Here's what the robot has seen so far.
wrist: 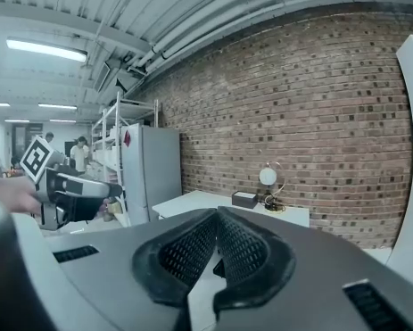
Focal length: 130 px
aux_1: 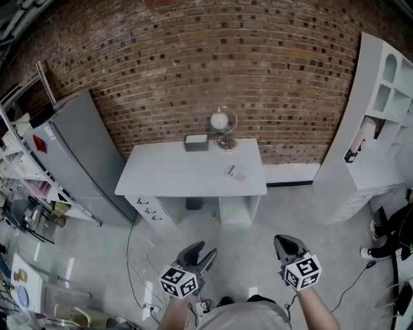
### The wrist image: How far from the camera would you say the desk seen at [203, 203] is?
129.0 cm

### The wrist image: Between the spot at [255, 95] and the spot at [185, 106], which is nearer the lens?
the spot at [255, 95]

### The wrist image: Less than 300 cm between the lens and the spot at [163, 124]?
yes

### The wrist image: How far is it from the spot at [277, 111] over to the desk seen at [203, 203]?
105.4 cm

